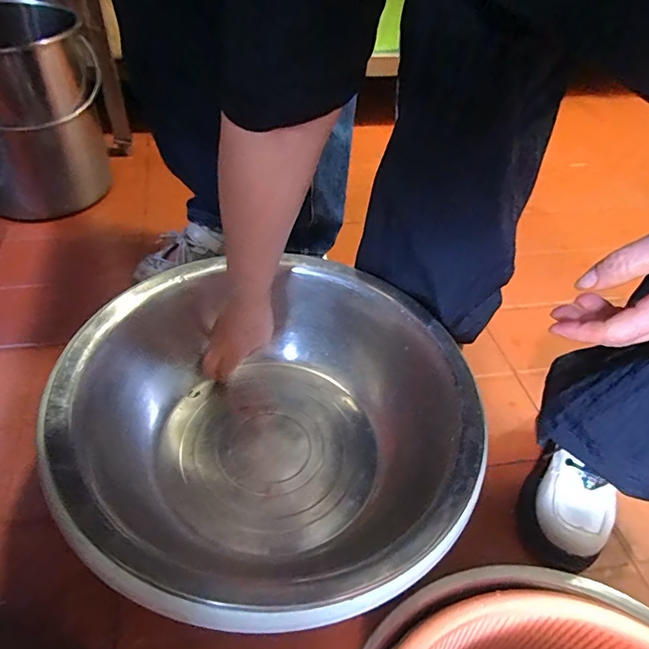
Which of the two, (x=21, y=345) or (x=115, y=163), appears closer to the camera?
(x=21, y=345)

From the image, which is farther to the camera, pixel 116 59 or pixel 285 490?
pixel 116 59

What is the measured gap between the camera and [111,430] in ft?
1.49

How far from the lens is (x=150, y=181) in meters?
1.02

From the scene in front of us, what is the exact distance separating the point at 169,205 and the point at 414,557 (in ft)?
2.83

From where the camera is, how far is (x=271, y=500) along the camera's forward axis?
0.50 m

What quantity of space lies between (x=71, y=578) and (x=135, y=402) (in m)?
0.20

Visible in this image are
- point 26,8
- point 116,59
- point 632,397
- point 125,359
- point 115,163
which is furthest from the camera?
point 115,163

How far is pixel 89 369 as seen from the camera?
1.489 ft

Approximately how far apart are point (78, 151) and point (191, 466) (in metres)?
0.72

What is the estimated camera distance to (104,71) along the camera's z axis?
973 millimetres

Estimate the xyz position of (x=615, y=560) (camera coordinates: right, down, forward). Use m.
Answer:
(0.344, 0.285, 0.545)

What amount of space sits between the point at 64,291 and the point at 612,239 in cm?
108.1

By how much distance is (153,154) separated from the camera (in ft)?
3.57

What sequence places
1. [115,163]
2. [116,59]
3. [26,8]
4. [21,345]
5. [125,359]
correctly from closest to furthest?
[125,359], [21,345], [26,8], [116,59], [115,163]

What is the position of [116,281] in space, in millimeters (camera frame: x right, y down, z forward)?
(-386, -76, 815)

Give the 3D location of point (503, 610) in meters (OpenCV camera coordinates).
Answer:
(0.144, 0.234, 0.357)

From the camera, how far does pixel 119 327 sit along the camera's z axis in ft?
1.64

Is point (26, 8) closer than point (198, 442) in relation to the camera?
No

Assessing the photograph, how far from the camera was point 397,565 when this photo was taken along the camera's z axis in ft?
1.11

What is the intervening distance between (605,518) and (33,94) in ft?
3.58

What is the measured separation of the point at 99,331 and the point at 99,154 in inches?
26.52

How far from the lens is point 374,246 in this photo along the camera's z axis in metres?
0.56
